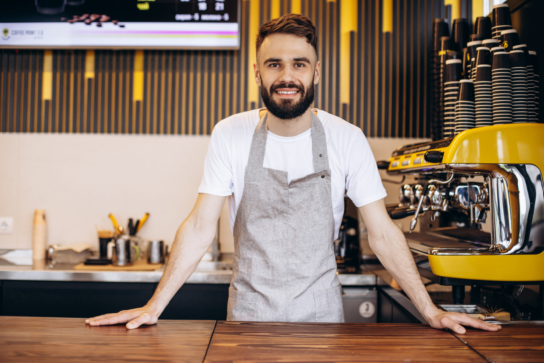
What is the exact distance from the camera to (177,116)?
8.00 feet

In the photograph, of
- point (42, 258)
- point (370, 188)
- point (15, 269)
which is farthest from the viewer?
point (42, 258)

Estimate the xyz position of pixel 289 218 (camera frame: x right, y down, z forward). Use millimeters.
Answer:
(57, 120, 1354)

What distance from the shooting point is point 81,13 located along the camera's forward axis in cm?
230

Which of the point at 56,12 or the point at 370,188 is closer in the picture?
the point at 370,188

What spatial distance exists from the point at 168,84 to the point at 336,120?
4.43 feet

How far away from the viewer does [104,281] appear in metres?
1.93

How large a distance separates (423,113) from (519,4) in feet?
2.55

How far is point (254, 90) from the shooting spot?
2422 mm

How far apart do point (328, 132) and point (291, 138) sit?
137 mm

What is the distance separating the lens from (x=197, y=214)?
50.5 inches

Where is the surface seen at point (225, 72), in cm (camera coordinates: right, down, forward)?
(-27, -64, 243)

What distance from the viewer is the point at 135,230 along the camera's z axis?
2332 mm

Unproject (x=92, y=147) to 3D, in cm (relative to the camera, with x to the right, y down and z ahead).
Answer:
(-105, -20, 241)

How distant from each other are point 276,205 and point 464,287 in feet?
2.23

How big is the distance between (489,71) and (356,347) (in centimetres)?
122

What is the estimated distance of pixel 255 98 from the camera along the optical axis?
2420mm

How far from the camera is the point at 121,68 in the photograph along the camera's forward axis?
2.43 meters

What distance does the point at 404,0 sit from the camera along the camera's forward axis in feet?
7.93

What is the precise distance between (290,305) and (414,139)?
59.4 inches

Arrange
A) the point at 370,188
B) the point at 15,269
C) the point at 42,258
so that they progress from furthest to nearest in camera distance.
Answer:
1. the point at 42,258
2. the point at 15,269
3. the point at 370,188

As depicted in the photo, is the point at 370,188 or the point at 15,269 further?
the point at 15,269

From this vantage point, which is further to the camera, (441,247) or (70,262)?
(70,262)
